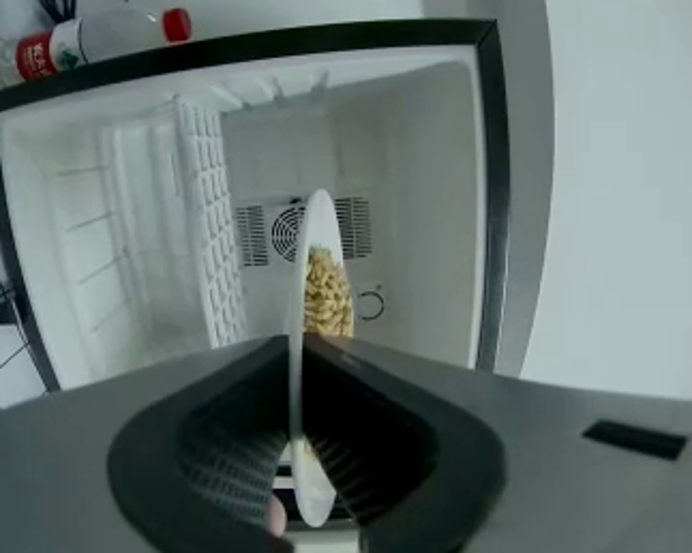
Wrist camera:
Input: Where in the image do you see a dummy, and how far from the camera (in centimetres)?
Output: I don't see the dummy anywhere in the frame.
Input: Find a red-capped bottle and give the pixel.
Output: (99, 37)
